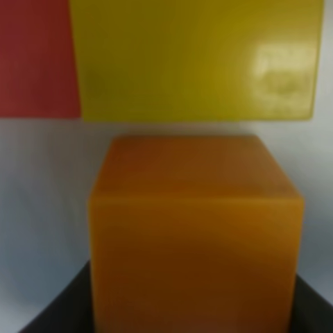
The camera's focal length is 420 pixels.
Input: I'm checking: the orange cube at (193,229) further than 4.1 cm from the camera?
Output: Yes.
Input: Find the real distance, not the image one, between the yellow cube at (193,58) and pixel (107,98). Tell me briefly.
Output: About 1.6 cm apart.
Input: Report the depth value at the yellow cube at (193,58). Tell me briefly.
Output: Roughly 7.1 cm from the viewpoint.
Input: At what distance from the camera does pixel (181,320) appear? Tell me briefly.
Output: About 8.6 cm from the camera.
